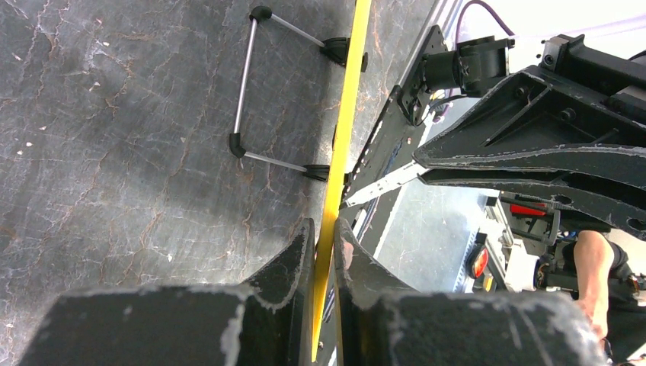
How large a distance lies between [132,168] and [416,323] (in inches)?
11.32

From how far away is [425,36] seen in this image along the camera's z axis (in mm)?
590

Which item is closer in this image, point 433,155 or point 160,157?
point 433,155

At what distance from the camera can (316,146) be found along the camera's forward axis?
0.414 meters

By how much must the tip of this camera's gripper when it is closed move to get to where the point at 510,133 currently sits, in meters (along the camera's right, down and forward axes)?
(0.104, -0.047, 0.034)

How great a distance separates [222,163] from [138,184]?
7.7 cm

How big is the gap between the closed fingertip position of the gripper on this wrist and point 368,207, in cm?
35.6

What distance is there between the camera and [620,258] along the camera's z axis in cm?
91.6

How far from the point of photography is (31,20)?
216mm

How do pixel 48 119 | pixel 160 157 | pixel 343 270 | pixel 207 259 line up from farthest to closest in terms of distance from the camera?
pixel 207 259, pixel 160 157, pixel 48 119, pixel 343 270

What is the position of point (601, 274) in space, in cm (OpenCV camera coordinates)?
(70.2, 23.1, 83.7)

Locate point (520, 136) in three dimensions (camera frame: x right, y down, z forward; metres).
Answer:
(0.106, -0.026, 0.180)

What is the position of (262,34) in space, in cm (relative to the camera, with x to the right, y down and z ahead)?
(-6.9, -15.7, 34.5)

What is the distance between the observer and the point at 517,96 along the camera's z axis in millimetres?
194

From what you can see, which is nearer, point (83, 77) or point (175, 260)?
point (83, 77)

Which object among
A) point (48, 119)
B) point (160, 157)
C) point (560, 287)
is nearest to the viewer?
point (48, 119)

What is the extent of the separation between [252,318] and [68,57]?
0.283 meters

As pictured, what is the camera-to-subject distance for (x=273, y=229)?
1.229 feet

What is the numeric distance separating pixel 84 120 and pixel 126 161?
4.0 centimetres

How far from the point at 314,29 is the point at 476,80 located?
26.5 centimetres

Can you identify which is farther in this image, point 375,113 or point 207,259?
point 375,113

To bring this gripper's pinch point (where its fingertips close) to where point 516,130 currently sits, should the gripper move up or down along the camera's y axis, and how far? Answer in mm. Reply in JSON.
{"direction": "up", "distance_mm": 49}

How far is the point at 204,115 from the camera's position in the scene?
305 mm

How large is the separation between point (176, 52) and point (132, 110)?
0.209 feet

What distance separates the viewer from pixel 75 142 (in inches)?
9.31

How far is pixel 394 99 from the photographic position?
53.1 centimetres

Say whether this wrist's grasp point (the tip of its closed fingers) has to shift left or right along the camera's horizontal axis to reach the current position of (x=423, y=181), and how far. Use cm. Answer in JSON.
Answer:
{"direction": "right", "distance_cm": 6.1}
